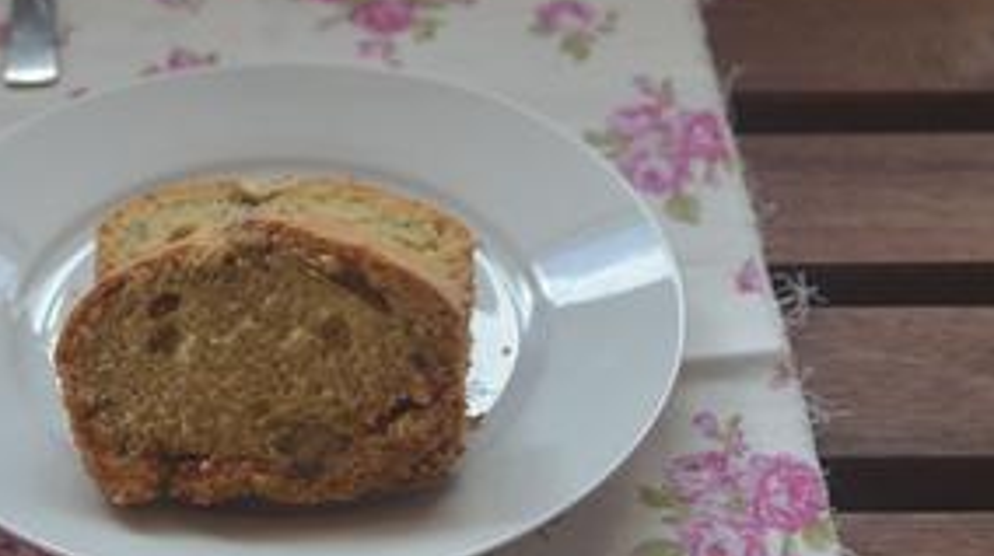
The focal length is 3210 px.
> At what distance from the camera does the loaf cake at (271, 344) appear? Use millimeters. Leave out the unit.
766
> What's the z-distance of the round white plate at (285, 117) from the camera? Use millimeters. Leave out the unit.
872
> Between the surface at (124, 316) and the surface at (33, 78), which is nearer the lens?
surface at (124, 316)
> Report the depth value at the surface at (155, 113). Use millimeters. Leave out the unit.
871
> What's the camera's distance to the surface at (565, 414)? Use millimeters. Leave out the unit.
789
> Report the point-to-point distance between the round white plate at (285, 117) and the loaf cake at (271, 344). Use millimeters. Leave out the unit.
119
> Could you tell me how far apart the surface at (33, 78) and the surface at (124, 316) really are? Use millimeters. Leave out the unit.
170
